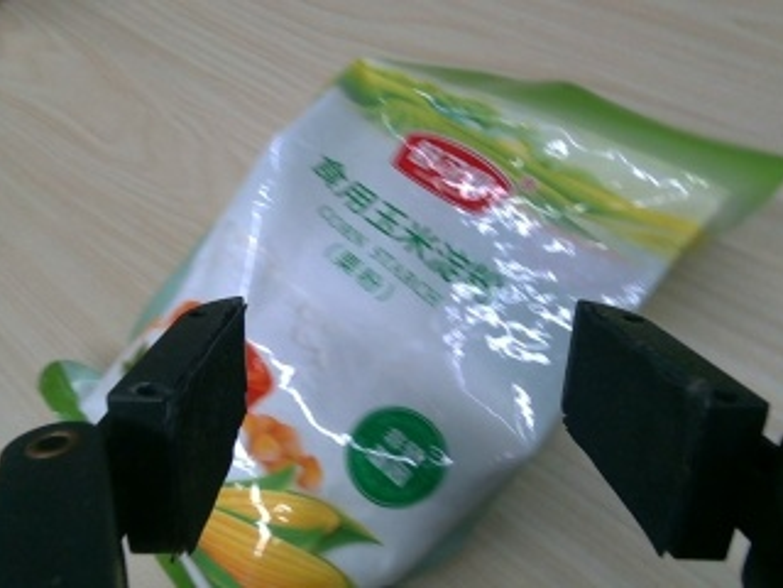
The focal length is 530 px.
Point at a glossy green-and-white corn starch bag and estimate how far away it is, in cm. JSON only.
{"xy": [422, 307], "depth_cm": 14.9}
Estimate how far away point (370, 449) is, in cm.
13.8
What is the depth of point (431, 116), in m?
0.173
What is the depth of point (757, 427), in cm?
6.4
